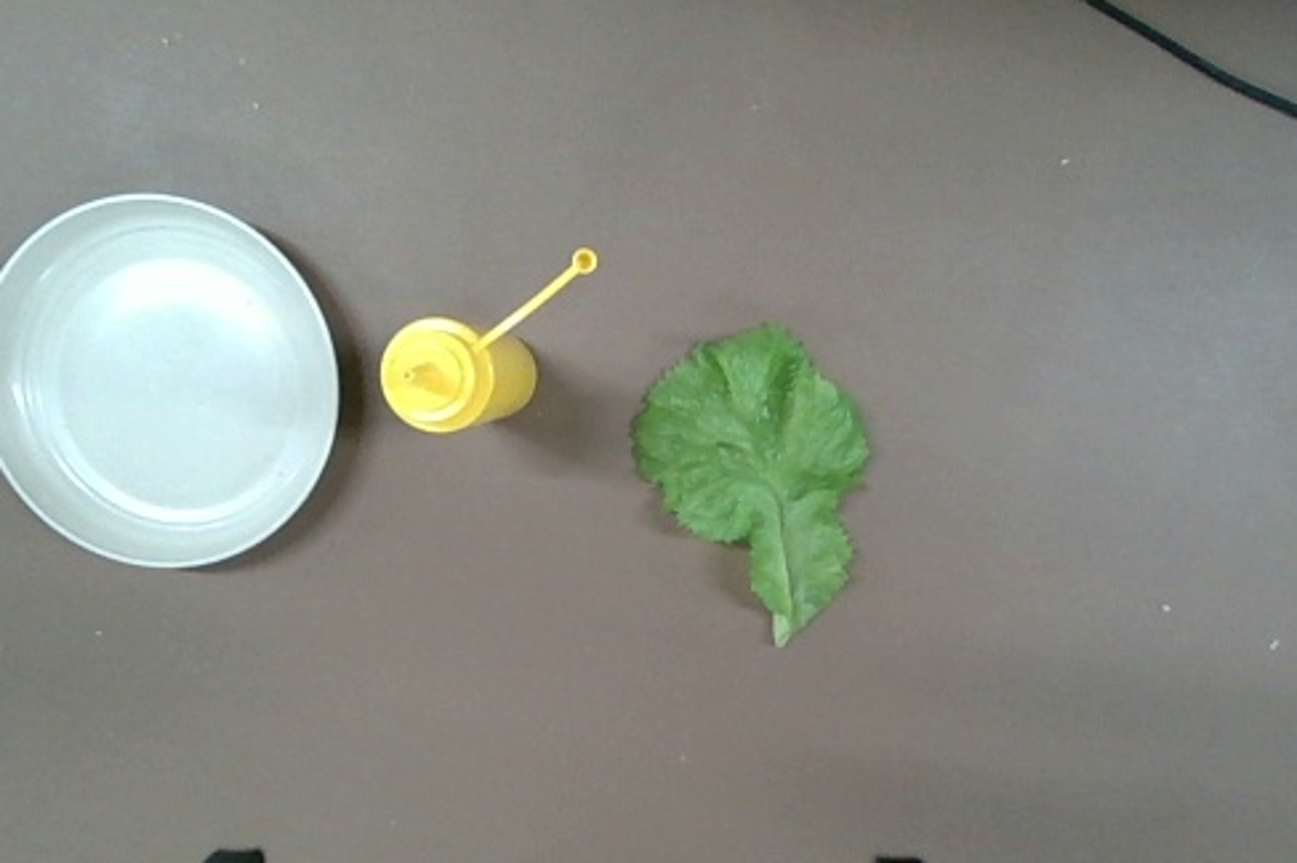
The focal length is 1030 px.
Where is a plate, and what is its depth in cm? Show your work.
Location: (155, 366)
Edges: (155, 195), (155, 566)
Apparent size = 566 - 195 = 371 px
Actual size ≈ 19.8 cm
Distance from the camera = focal length × actual size / apparent size = 1030 × 19.8 / 371 = 55.0 cm
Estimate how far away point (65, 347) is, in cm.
56.4
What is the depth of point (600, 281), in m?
0.557
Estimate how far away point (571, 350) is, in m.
0.562
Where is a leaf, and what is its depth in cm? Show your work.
Location: (755, 446)
Edges: (684, 360), (849, 566)
Apparent size = √((849 - 684)² + (566 - 360)²) = 264 px
Actual size ≈ 14.3 cm
Distance from the camera = focal length × actual size / apparent size = 1030 × 14.3 / 264 = 55.8 cm
